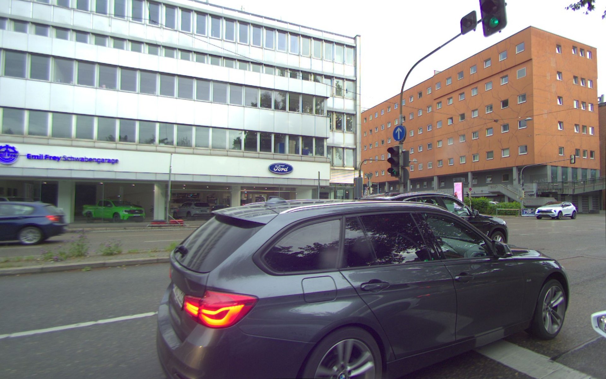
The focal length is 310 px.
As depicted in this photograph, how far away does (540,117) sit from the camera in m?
48.8

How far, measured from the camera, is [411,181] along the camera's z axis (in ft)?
251

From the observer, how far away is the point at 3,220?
1012 cm

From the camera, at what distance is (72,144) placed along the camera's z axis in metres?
20.4

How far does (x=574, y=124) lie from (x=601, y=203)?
1667 centimetres

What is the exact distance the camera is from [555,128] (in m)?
50.1

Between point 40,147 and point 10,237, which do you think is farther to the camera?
point 40,147

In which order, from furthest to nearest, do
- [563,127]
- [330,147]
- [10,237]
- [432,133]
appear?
[432,133]
[563,127]
[330,147]
[10,237]

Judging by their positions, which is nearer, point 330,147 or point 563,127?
point 330,147

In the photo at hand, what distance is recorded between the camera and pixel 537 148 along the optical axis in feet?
158

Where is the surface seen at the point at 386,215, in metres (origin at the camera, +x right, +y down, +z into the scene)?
(0.65, 0.18, 2.50)

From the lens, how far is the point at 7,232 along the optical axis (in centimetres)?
1014

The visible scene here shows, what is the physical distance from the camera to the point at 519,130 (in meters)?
49.2

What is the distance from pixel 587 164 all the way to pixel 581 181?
9.96 meters

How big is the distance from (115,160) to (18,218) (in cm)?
1184

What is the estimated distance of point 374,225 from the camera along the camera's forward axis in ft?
8.78

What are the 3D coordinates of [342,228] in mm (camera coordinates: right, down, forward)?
(414, 398, 3489)

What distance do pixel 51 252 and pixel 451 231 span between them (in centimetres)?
809

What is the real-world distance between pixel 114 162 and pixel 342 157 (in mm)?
20331

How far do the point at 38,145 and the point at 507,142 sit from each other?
5946 centimetres

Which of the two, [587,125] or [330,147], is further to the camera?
[587,125]

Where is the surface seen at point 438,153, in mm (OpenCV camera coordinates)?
(27677, -7591, 64774)

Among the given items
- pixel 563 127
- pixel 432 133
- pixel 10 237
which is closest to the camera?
pixel 10 237
